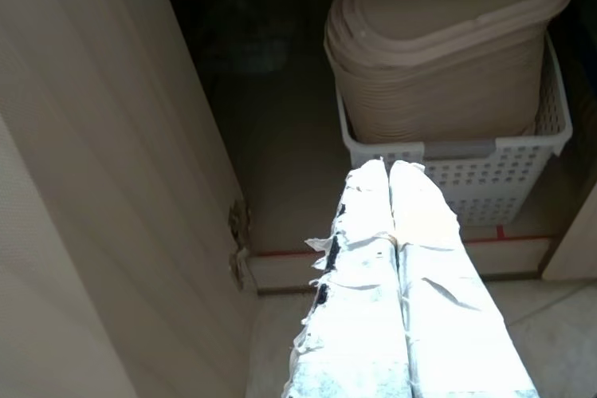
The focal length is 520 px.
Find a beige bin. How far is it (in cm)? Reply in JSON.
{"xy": [437, 20], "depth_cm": 49.3}
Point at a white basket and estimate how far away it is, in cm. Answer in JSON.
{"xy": [483, 171], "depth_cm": 61.6}
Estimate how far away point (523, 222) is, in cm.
72.7
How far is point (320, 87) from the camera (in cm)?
90.3
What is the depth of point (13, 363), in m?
0.250
